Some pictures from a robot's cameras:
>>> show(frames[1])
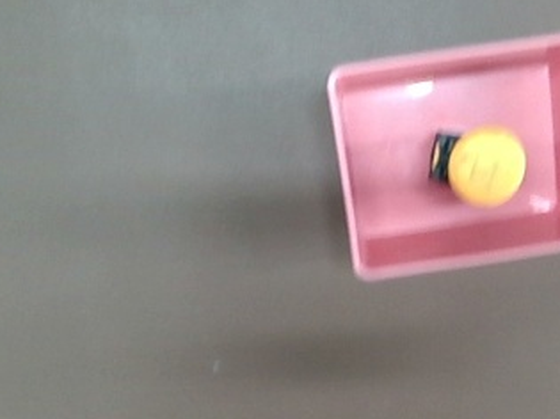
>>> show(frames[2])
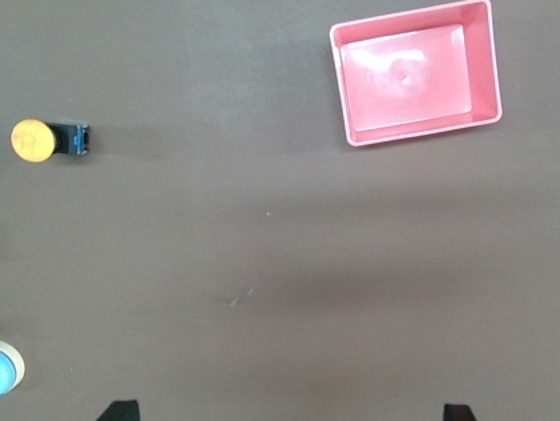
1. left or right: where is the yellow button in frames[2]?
left
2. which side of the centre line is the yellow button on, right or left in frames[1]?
right
